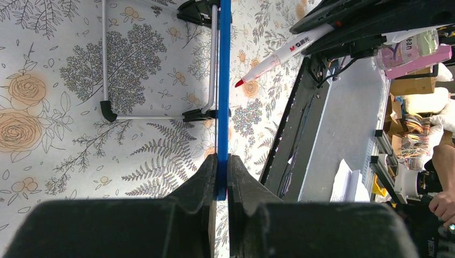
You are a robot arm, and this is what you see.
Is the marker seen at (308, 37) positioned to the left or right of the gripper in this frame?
Right
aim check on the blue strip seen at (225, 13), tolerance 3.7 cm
No
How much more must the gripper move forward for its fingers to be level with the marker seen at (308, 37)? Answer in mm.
About 71 mm
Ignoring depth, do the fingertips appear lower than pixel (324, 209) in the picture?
No
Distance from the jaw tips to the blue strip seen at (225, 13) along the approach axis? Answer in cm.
About 5 cm
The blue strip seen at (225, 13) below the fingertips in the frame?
No
